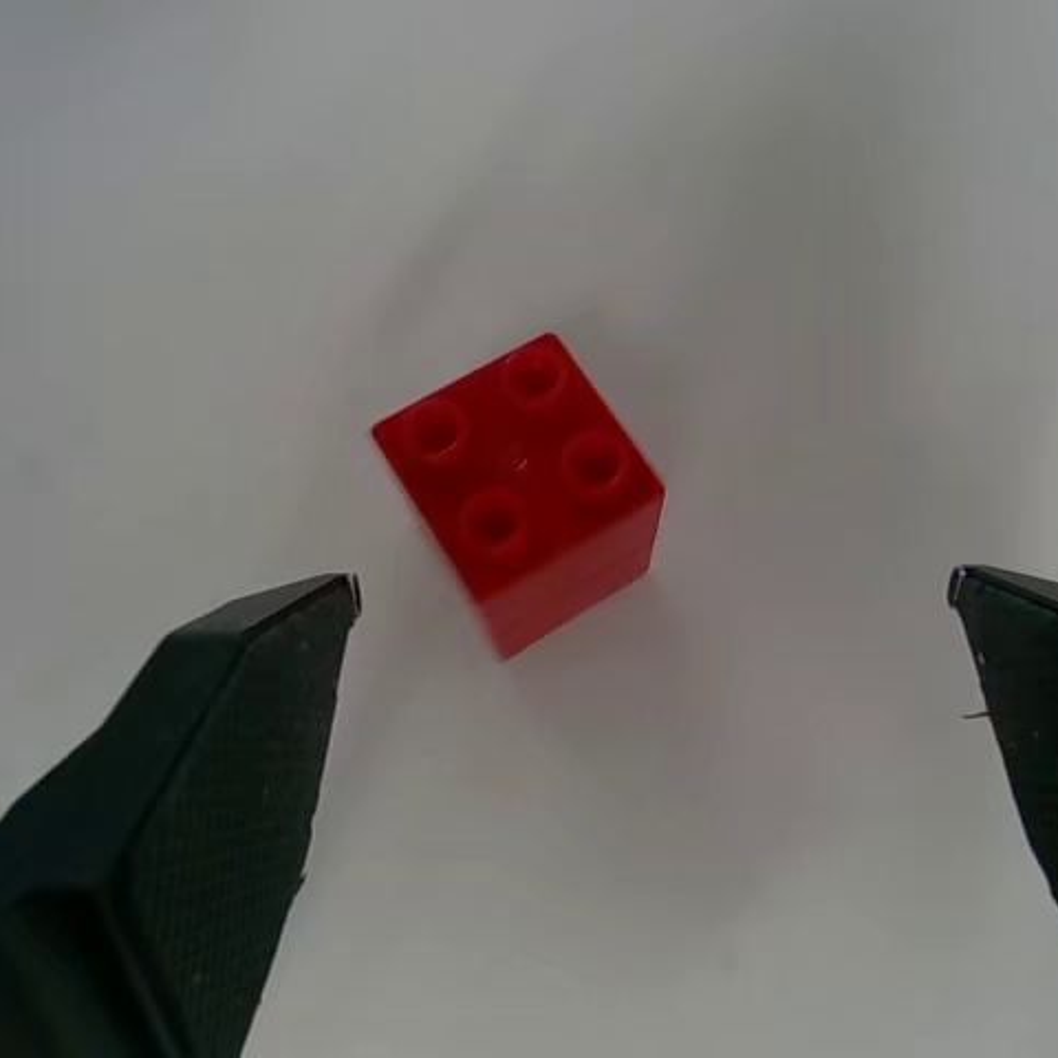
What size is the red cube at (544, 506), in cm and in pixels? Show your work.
Actual size ~ 4.1 cm
Edges: (468, 375), (599, 600)
Size in pixels = sqrt((599 - 468)**2 + (600 - 375)**2) = 260 px
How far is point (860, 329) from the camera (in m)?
0.171
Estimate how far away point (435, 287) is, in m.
0.174
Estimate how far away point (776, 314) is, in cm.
17.3
